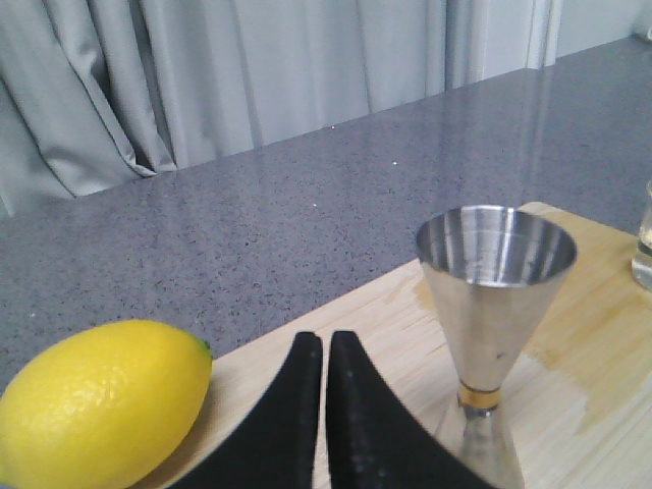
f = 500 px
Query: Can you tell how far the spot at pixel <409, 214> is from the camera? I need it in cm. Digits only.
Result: 45.5
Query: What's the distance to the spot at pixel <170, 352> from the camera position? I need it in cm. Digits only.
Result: 21.2
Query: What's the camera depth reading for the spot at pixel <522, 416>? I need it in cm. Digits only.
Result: 23.6
